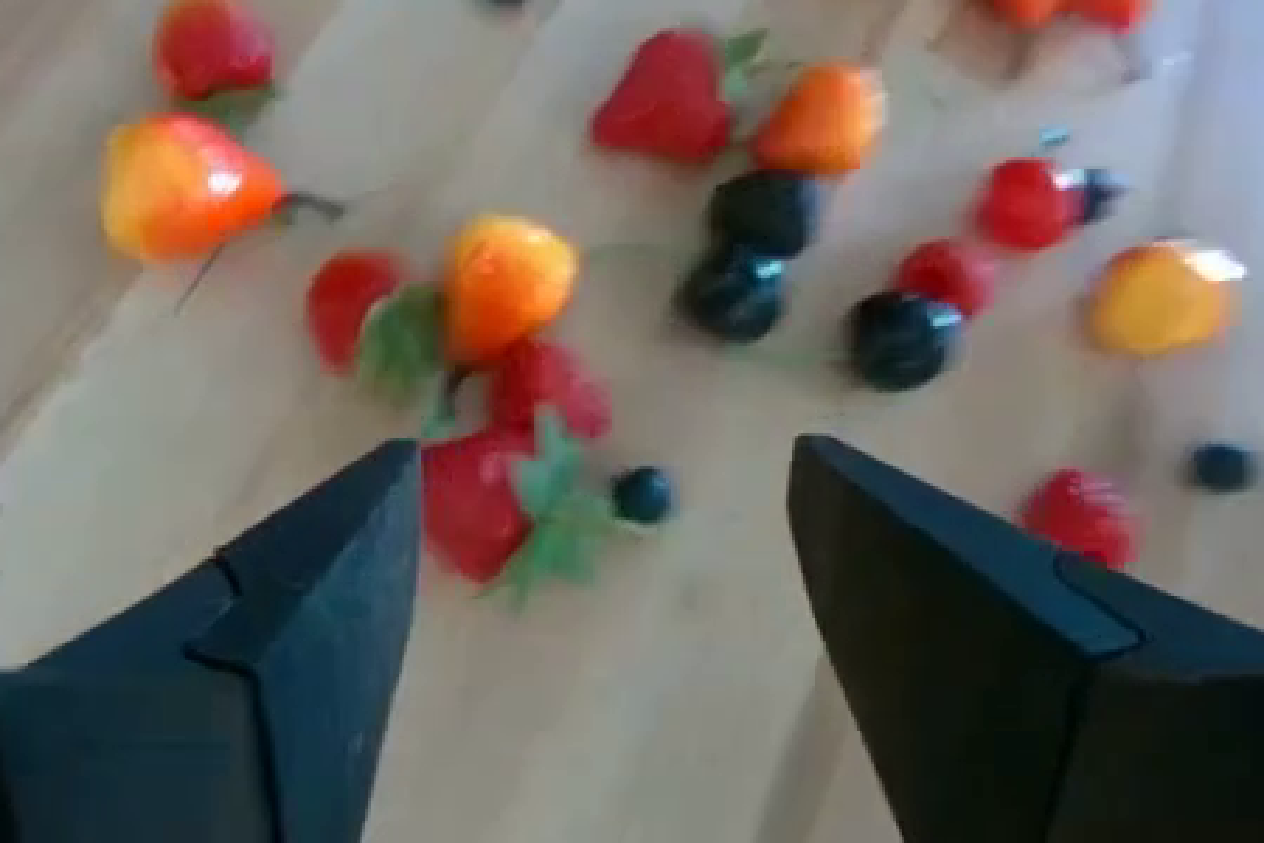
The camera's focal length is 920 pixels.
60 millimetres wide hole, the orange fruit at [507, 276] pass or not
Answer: yes
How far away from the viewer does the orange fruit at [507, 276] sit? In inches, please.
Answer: 8 inches
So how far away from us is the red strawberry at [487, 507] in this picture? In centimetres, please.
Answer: 18 centimetres
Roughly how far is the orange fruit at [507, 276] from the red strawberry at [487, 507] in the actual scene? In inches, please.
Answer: 2 inches
